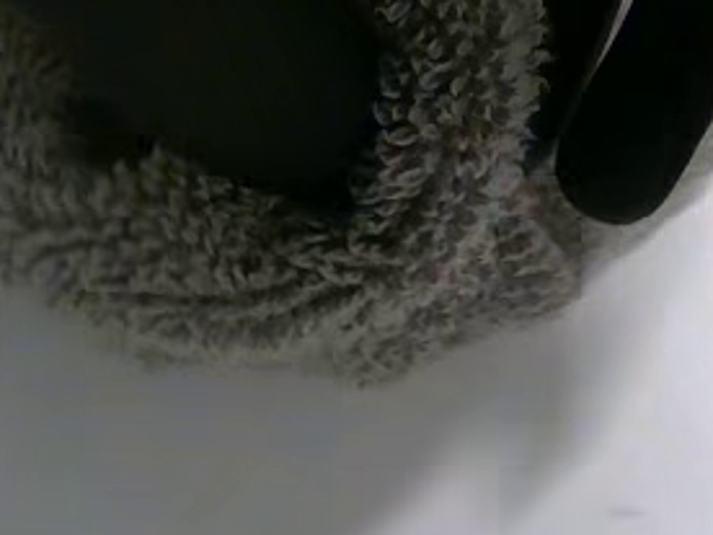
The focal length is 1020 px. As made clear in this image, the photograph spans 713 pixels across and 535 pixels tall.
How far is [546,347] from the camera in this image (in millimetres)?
187

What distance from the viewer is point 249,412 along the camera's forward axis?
14.9 centimetres

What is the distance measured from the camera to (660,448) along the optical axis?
0.623 ft

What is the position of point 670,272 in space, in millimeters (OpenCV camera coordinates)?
(70, 1, 220)

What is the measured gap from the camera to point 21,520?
12.6 cm

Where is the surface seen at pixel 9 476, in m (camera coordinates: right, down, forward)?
(-0.041, 0.025, 0.128)

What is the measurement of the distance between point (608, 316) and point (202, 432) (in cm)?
9.3

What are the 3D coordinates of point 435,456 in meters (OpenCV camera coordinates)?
(0.013, 0.030, 0.162)

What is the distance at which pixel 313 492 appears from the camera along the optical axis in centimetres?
14.8

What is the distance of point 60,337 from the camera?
14.0cm

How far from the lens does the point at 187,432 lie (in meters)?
0.142

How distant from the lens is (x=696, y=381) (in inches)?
8.11

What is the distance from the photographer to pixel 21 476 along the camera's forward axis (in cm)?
12.8
